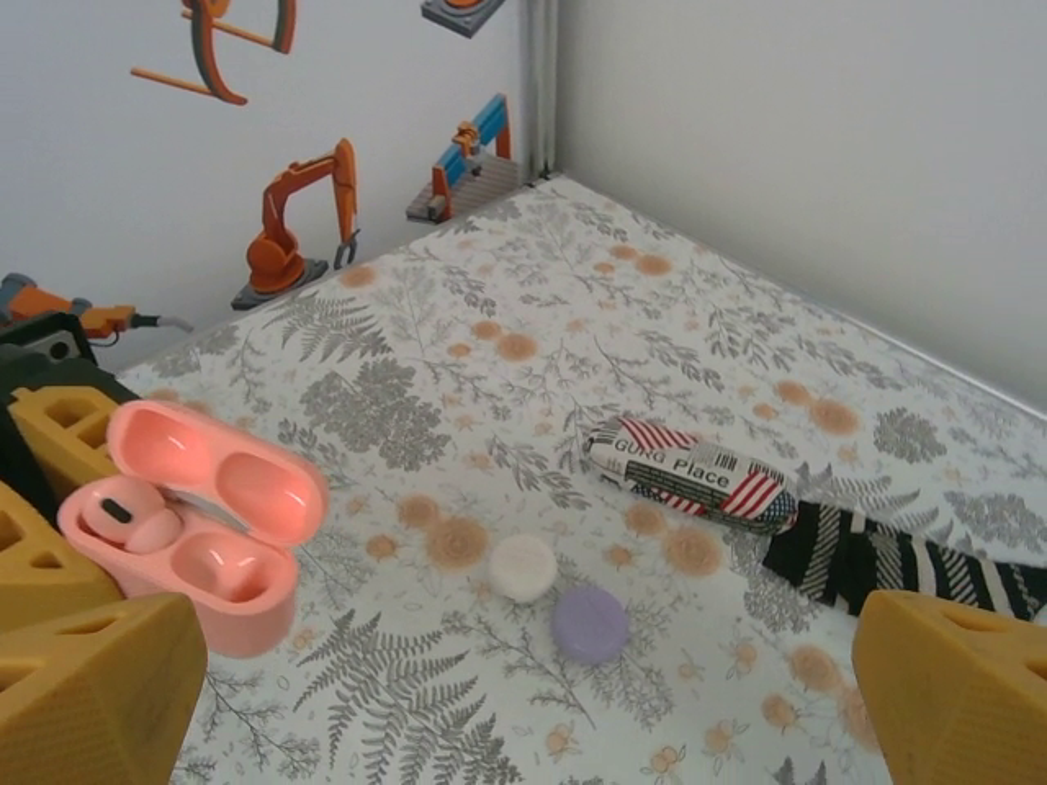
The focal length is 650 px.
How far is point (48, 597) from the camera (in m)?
0.15
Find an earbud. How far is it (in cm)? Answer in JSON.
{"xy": [128, 514], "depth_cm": 15.2}
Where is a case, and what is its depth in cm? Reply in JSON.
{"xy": [238, 576], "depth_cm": 15.5}
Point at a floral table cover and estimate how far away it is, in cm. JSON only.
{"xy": [442, 375], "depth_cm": 60.9}
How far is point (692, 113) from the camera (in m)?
0.75
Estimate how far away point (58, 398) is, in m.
0.18
